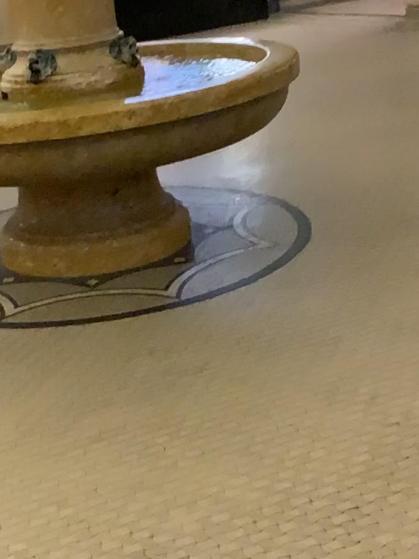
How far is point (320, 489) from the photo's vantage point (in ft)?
8.48

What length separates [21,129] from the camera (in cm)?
366

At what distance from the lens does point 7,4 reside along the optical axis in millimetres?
4269

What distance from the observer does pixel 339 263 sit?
4121 millimetres

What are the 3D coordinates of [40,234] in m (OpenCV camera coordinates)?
(-0.73, -0.19, 4.36)

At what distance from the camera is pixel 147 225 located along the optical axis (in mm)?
4432

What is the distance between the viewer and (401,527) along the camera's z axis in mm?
2404

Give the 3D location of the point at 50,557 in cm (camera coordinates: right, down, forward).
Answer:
(-37, 65, 241)

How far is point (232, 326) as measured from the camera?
3629 mm

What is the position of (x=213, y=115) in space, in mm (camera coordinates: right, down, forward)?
(17, -616, 3819)

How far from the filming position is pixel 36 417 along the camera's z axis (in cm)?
310

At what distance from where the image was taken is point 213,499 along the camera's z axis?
2.59 m
